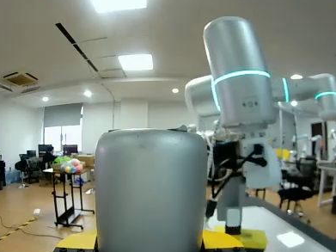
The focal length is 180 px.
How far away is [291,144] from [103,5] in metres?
5.271

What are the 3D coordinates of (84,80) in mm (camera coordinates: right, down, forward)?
(-1934, -1141, 3917)

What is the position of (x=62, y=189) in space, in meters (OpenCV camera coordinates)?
(-2.323, 1.341, 3.334)

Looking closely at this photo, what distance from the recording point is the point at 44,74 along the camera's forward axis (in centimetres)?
315.9

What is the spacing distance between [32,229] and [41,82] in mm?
3357

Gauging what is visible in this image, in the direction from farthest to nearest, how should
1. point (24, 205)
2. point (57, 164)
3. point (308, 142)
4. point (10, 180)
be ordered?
point (308, 142) → point (10, 180) → point (24, 205) → point (57, 164)

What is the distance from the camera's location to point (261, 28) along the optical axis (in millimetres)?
2088

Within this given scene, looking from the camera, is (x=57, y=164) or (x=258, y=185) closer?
(x=258, y=185)

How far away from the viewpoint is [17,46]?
190.8 cm

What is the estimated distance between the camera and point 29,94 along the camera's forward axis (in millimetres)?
3750

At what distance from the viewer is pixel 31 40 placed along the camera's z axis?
192.7 cm

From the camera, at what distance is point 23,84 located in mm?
3295

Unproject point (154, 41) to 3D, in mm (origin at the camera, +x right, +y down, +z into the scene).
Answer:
(-191, -1349, 2674)

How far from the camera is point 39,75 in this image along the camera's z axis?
3113 mm

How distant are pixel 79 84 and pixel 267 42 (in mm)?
3961

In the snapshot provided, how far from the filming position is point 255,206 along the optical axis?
2.172 feet

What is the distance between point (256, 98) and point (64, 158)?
2389mm

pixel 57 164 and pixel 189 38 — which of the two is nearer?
pixel 57 164

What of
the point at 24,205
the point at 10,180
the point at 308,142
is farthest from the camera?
the point at 308,142

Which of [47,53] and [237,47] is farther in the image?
[47,53]

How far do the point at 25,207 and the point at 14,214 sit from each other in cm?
38.0

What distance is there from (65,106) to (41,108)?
1.127 meters

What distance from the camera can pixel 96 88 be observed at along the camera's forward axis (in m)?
4.229
